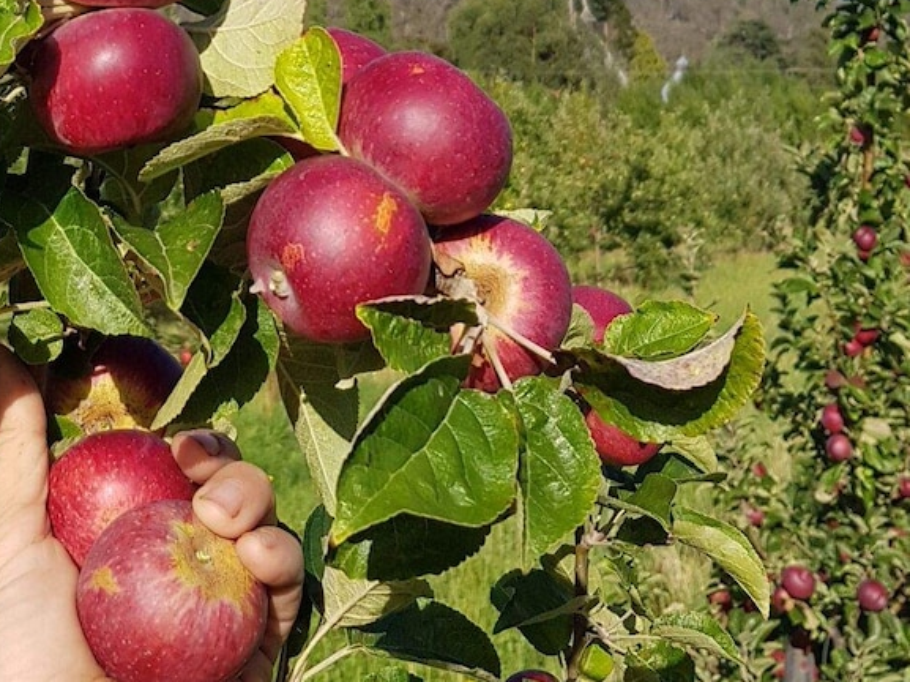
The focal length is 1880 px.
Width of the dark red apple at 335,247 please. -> 73mm
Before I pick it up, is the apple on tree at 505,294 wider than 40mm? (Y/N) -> Y
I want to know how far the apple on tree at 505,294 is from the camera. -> 782mm
